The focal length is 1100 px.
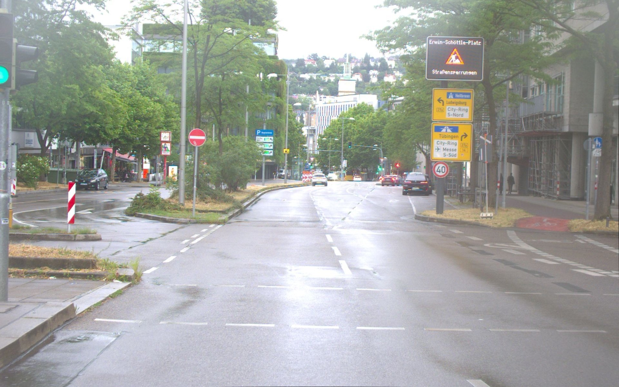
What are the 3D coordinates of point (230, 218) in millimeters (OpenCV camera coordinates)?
(-2579, 970, 37147)

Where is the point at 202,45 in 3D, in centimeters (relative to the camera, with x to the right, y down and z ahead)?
(-468, -638, 4928)

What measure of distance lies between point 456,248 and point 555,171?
181ft

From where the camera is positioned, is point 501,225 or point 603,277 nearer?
point 603,277

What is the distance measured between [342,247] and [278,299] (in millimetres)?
10942

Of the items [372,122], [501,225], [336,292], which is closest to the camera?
[336,292]

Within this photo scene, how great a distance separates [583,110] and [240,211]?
29.5 metres

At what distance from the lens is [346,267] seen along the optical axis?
63.7ft

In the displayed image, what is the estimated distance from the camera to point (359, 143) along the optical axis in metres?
41.4

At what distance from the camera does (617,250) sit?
87.6ft

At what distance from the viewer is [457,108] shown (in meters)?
40.8

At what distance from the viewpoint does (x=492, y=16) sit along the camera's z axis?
42001mm

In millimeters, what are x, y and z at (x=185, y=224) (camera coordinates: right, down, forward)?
(-3847, 1095, 34736)

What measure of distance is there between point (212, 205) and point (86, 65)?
3205cm

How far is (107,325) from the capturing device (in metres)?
11.4

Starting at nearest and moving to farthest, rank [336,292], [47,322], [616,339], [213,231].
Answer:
[47,322] → [616,339] → [336,292] → [213,231]

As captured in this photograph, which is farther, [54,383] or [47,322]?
[47,322]

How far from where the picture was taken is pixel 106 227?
2699 centimetres

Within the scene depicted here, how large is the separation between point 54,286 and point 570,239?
1900cm

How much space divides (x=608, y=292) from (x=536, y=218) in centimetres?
2261

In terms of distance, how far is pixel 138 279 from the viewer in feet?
51.6

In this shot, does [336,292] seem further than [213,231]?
No

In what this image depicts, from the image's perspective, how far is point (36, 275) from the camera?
15.8m
